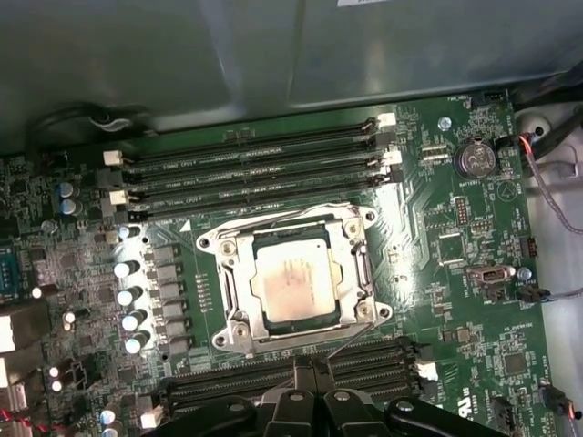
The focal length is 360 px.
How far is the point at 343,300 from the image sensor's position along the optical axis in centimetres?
19.8

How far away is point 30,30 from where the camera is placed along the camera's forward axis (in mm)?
101

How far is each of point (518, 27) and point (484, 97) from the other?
0.248 ft

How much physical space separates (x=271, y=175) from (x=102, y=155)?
0.094 meters

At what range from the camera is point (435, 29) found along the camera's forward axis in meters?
0.130

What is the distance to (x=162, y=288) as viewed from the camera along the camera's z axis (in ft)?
0.628

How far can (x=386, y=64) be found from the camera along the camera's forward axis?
0.512 ft

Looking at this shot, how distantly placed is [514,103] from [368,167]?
98mm

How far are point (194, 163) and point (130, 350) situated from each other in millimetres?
106

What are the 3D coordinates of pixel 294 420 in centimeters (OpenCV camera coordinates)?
(0.1, 5.0, 9.1)

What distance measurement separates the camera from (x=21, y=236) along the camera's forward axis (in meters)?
0.194

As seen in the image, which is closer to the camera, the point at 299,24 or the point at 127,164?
the point at 299,24

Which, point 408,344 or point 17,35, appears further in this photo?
point 408,344

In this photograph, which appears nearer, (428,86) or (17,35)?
(17,35)

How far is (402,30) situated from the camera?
0.126m

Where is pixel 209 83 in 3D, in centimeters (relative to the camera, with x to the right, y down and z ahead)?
(-3.6, -6.0, 15.5)

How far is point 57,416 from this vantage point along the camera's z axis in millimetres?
195

